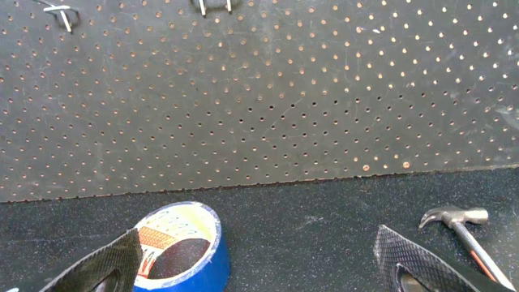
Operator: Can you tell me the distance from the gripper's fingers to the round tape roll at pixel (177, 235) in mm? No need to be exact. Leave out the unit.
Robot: 211
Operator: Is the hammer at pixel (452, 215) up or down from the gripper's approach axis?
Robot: down
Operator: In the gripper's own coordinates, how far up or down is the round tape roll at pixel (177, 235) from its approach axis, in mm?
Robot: 141 down
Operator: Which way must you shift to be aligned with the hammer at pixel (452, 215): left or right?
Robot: right
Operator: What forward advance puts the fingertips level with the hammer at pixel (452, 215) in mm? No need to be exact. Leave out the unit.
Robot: 131
